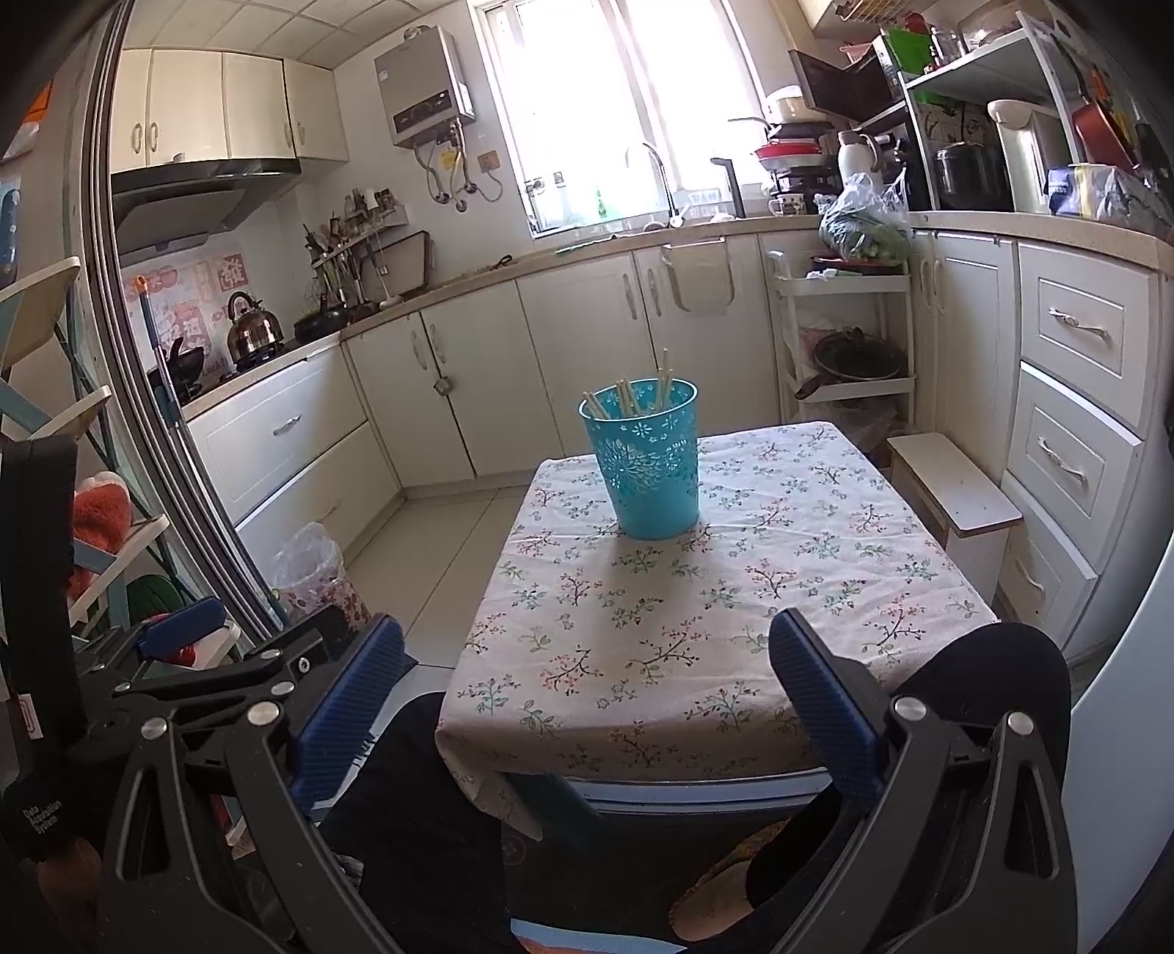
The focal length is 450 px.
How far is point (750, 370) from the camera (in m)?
1.28
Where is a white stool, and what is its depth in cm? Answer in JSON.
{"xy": [953, 480], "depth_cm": 68.9}
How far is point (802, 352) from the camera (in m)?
1.12
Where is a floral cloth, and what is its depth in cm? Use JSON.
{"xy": [698, 624], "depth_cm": 39.2}
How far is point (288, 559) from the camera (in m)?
1.00
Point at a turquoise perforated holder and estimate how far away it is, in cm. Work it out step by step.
Pixel: (644, 458)
Opposite edges: (598, 466), (697, 456)
Size in the image = √((697 - 598)² + (466 - 456)²) = 100 px
Real size ≈ 10.9 cm
Depth = focal length · real size / size in the image = 450 · 10.9 / 100 = 49.0 cm
